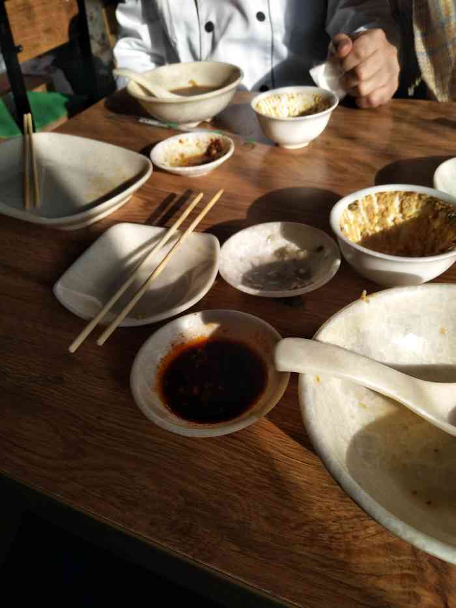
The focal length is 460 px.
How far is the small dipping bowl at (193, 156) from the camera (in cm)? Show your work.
Opposite edges: (151, 162), (234, 144)
Real span ~ 10.6 cm
Span in the image = sqrt((234 - 151)**2 + (162 - 144)**2) = 85 px
Distance = focal length * real span / span in the image = 460 * 10.6 / 85 = 57.4 cm
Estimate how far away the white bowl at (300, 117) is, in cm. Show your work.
Opposite edges: (250, 103), (338, 103)
Real span ~ 11.3 cm
Span in the image = 338 - 250 = 88 px
Distance = focal length * real span / span in the image = 460 * 11.3 / 88 = 59.1 cm
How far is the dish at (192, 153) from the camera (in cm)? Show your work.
Opposite edges: (151, 161), (234, 144)
Real span ~ 10.6 cm
Span in the image = sqrt((234 - 151)**2 + (161 - 144)**2) = 85 px
Distance = focal length * real span / span in the image = 460 * 10.6 / 85 = 57.4 cm
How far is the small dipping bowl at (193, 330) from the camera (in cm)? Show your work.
Opposite edges: (130, 375), (290, 375)
Real span ~ 11.3 cm
Span in the image = 290 - 130 = 160 px
Distance = focal length * real span / span in the image = 460 * 11.3 / 160 = 32.5 cm
